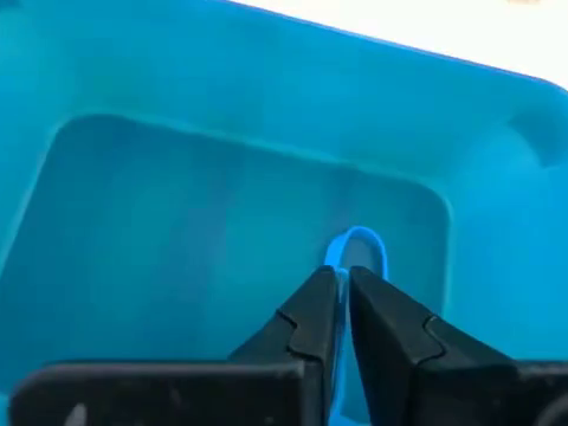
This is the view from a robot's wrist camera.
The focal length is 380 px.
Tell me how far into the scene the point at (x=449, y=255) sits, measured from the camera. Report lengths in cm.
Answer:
15.5 centimeters, roughly.
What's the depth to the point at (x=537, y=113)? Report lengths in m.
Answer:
Somewhere near 0.106 meters.
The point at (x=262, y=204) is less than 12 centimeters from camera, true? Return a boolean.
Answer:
False
